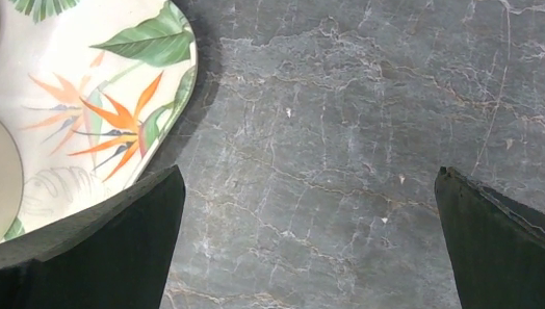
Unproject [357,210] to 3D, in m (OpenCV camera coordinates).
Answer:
(0.047, 0.031, 0.246)

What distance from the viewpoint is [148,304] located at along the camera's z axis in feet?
0.41

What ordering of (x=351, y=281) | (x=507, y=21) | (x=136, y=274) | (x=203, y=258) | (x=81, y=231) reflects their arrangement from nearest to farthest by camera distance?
(x=81, y=231), (x=136, y=274), (x=507, y=21), (x=351, y=281), (x=203, y=258)

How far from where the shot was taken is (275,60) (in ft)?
0.84

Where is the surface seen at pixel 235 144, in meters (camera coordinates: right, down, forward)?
(-0.021, -0.006, 0.266)

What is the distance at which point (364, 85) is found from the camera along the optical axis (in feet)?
0.79

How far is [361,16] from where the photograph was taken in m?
0.24

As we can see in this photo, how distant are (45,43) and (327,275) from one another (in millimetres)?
228

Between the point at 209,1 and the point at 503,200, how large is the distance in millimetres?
213

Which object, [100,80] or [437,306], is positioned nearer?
[437,306]

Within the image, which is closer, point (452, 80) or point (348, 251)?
point (452, 80)

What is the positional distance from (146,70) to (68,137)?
0.222ft

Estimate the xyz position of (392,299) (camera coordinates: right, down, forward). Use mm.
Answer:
(65, 78, 242)

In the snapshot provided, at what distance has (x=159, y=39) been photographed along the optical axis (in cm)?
27.4

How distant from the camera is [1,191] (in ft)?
0.94

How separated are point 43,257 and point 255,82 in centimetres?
19.2

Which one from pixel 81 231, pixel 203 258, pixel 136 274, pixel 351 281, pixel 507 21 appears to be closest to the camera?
pixel 81 231

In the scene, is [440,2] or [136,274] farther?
[440,2]

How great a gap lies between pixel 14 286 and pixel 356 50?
20.6cm

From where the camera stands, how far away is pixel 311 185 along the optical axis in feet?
0.83

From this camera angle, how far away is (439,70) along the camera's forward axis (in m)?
0.23

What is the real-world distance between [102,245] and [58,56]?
0.23m

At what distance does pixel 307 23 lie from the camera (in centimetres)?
25.0
